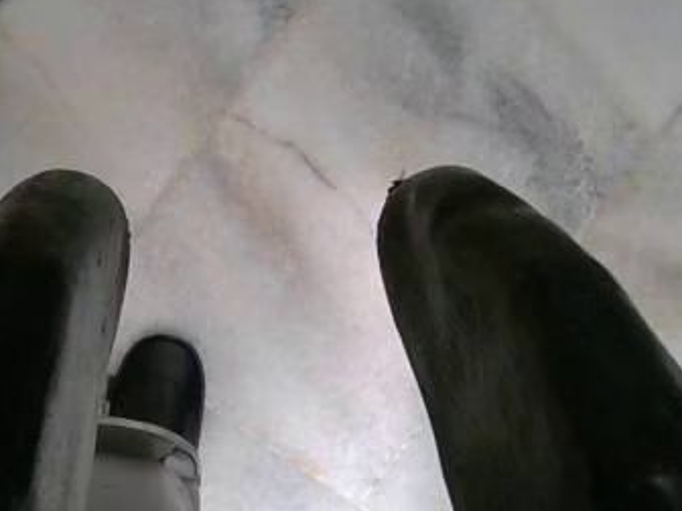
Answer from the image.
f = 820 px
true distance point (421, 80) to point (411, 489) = 33 centimetres.
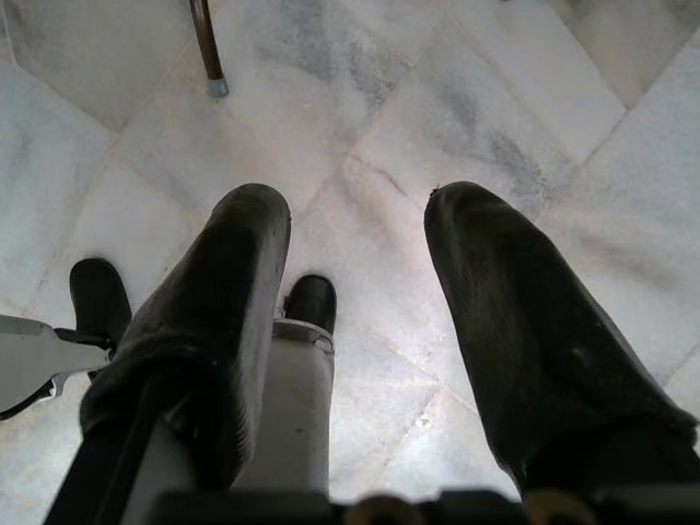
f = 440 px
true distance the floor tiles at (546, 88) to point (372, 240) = 34 centimetres.
